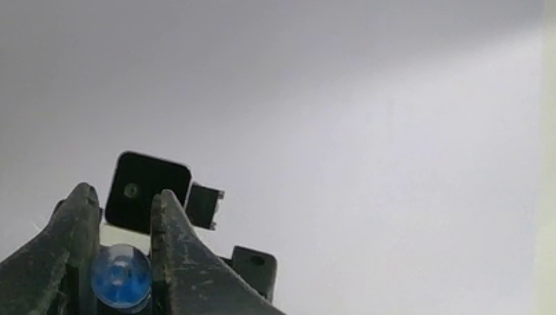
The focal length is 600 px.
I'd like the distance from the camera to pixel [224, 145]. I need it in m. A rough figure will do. The depth is 0.80 meters.
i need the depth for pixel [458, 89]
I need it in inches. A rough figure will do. Maybe 34 inches.
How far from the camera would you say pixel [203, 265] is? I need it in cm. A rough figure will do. 10 centimeters.
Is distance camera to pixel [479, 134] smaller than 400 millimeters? No.
